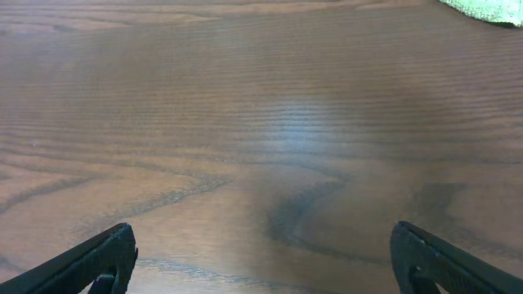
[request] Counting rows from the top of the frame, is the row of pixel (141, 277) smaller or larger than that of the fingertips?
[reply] Larger
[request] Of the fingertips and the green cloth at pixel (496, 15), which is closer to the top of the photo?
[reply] The green cloth at pixel (496, 15)
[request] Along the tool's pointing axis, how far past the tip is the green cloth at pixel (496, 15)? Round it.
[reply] About 18 centimetres
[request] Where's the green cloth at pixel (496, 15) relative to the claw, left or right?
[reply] Right
